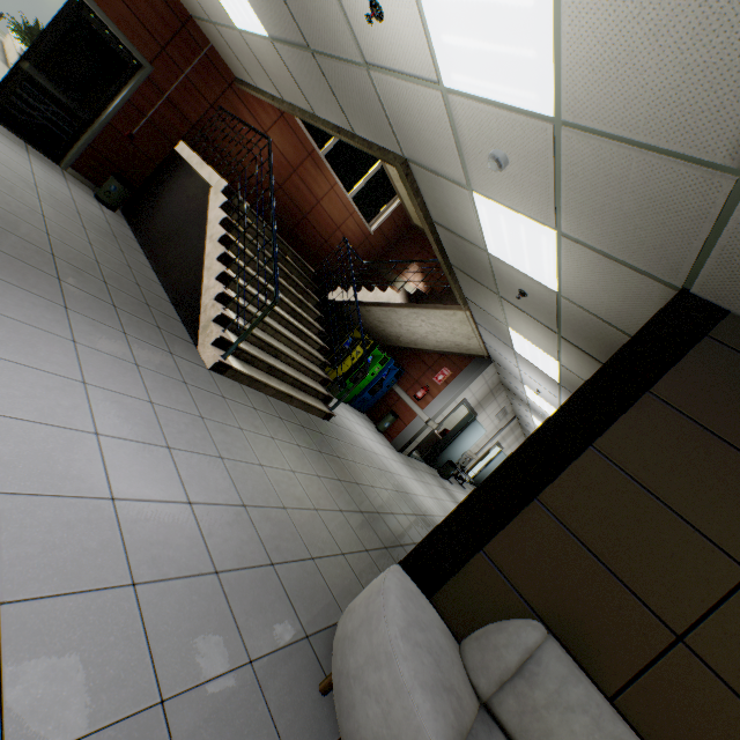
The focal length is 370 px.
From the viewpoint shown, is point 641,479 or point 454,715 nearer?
point 454,715

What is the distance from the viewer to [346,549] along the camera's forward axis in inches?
138

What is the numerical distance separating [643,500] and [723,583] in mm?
491

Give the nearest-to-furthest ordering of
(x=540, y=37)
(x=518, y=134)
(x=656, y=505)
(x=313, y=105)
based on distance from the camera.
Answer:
(x=540, y=37), (x=656, y=505), (x=518, y=134), (x=313, y=105)

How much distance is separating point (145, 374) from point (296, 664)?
8.26ft

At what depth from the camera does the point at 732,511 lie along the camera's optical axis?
2031 mm

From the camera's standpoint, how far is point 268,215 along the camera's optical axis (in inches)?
348

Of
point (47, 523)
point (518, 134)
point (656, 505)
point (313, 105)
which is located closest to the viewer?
point (47, 523)

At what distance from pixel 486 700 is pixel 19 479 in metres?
2.59

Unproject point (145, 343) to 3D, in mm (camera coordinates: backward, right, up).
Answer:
(-3652, -2220, 257)

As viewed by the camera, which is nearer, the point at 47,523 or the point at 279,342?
the point at 47,523

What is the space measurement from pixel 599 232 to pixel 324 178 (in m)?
7.91

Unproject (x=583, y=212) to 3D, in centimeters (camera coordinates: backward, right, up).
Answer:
(-263, 152, 112)

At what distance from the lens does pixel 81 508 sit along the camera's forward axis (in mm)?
1831

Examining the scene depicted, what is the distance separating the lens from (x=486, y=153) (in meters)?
2.95

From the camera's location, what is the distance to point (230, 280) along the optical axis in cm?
509

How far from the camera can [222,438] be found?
337 centimetres

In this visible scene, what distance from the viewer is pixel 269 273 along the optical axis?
602 cm

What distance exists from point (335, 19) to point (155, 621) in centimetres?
436

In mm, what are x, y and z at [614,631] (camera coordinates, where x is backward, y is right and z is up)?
(-2068, 1367, -1464)

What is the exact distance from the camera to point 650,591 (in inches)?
81.2

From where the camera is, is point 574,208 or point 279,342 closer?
point 574,208

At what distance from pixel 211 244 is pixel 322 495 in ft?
12.5
